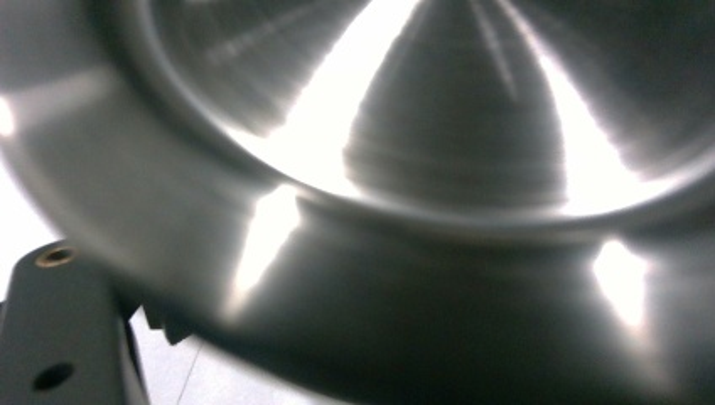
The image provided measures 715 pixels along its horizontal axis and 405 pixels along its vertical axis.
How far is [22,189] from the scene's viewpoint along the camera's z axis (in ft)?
0.731

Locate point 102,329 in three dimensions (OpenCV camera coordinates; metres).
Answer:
(-0.038, 0.019, 0.054)

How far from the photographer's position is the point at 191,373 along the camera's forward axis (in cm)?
18.3

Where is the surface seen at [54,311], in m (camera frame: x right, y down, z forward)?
(-0.047, 0.017, 0.056)

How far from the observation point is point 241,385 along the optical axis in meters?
0.182

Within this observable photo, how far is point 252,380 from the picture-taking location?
18.3cm

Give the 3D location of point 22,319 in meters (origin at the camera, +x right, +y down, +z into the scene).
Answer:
(-0.050, 0.017, 0.054)

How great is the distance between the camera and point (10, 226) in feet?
0.693

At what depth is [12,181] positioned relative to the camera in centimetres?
22.5

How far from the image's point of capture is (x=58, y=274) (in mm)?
63

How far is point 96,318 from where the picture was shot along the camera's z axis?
0.056m

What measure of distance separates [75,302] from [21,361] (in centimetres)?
1.1

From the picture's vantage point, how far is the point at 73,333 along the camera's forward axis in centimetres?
5.3
